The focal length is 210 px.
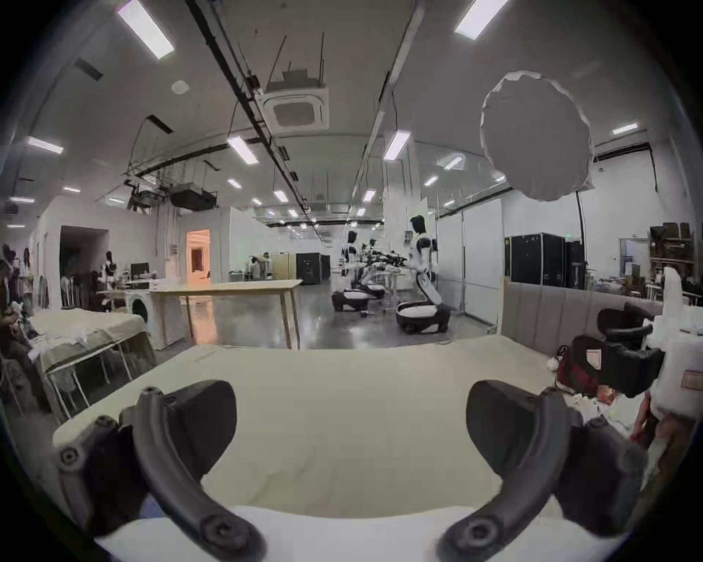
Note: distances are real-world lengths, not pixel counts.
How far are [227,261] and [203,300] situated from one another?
156.5 cm

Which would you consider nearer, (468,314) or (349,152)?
(468,314)

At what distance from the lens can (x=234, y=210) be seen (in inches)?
249.77

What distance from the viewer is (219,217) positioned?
6.090 metres

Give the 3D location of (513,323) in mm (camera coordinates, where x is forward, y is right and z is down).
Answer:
(1013, 991, 258)

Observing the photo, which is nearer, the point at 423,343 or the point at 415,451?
the point at 415,451

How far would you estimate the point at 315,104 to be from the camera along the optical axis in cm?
226.9

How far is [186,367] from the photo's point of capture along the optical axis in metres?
0.770

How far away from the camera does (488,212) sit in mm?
2498

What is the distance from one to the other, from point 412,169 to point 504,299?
238.02 inches

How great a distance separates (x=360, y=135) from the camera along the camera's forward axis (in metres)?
5.678

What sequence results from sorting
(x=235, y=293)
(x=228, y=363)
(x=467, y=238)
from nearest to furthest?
(x=228, y=363) < (x=235, y=293) < (x=467, y=238)

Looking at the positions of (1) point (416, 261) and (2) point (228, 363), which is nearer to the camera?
(2) point (228, 363)

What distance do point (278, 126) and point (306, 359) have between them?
357.6 cm

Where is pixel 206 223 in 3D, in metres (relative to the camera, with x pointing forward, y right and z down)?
(6.059, -5.161, -2.061)

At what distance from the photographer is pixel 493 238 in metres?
2.441

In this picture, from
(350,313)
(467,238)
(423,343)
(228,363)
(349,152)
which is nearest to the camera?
(228,363)

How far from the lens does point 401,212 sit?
5.963m

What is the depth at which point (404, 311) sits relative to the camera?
2.657m

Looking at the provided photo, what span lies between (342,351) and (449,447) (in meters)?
0.782

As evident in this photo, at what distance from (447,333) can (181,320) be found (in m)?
3.636

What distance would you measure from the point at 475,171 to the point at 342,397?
31.470 ft

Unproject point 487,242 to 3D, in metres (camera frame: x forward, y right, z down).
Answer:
(2.583, 1.974, -0.566)
